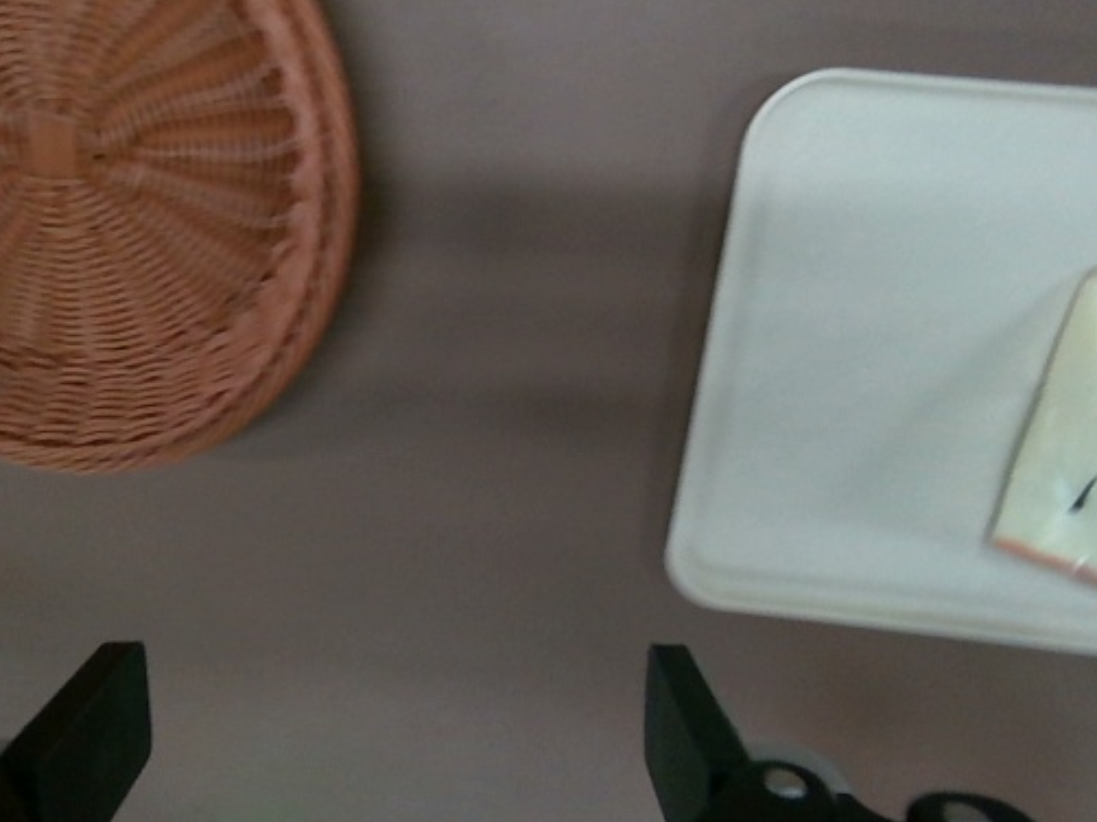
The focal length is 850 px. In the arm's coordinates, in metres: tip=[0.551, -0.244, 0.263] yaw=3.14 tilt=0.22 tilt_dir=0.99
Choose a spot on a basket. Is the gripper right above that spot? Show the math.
Basket: at (46, 158)
Where the gripper would land: (502, 309)
Gap right in the picture ≈ -0.211 m
Gap up in the picture ≈ 0.072 m
Picture right, in the arm's axes = (cos(yaw), sin(yaw)) = (cos(3.14), sin(3.14)) = (-1.000, 0.002)
Picture up, in the arm's axes = (-sin(yaw), cos(yaw)) = (-0.002, -1.000)
Move = gap right × picture right + gap up × picture up = -0.211 × (-1.000, 0.002) + 0.072 × (-0.002, -1.000) = (0.211, -0.072) m
New position = tip + move = (0.551, -0.244) + (0.211, -0.072) = (0.762, -0.316) m
Distance to move = √(0.211² + (-0.072)²) = 0.223 m
Lined up (within 0.02 m)? 0.223 ≥ 0.02, so no
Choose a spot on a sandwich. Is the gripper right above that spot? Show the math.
Sandwich: at (1091, 438)
Where the gripper would land: (502, 309)
Gap right in the picture ≈ 0.277 m
Gap up in the picture ≈ -0.058 m
Picture right, in the arm's axes = (cos(yaw), sin(yaw)) = (cos(3.14), sin(3.14)) = (-1.000, 0.002)
Picture up, in the arm's axes = (-sin(yaw), cos(yaw)) = (-0.002, -1.000)
Move = gap right × picture right + gap up × picture up = 0.277 × (-1.000, 0.002) + (-0.058) × (-0.002, -1.000) = (-0.277, 0.059) m
New position = tip + move = (0.551, -0.244) + (-0.277, 0.059) = (0.274, -0.185) m
Distance to move = √((-0.277)² + 0.059²) = 0.283 m
Lined up (within 0.02 m)? 0.283 ≥ 0.02, so no
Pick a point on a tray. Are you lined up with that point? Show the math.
Tray: at (855, 353)
Where the gripper would land: (502, 309)
Gap right in the picture ≈ 0.165 m
Gap up in the picture ≈ -0.018 m
Picture right, in the arm's axes = (cos(yaw), sin(yaw)) = (cos(3.14), sin(3.14)) = (-1.000, 0.002)
Picture up, in the arm's axes = (-sin(yaw), cos(yaw)) = (-0.002, -1.000)
Move = gap right × picture right + gap up × picture up = 0.165 × (-1.000, 0.002) + (-0.018) × (-0.002, -1.000) = (-0.165, 0.018) m
New position = tip + move = (0.551, -0.244) + (-0.165, 0.018) = (0.386, -0.226) m
Distance to move = √((-0.165)² + 0.018²) = 0.166 m
Lined up (within 0.02 m)? 0.166 ≥ 0.02, so no
